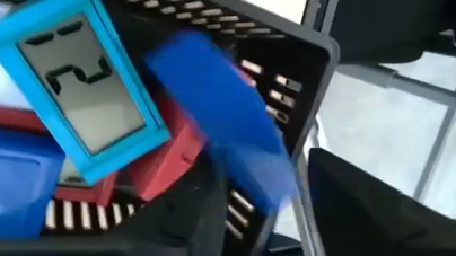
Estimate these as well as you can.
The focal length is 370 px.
Left or right: which way does the red block near 168,155 travel to reach the grey display in this shot? Format: JSON
Answer: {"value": "left"}
Image question: is the red block near 168,155 up or down from the grey display? Format: JSON
Answer: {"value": "down"}
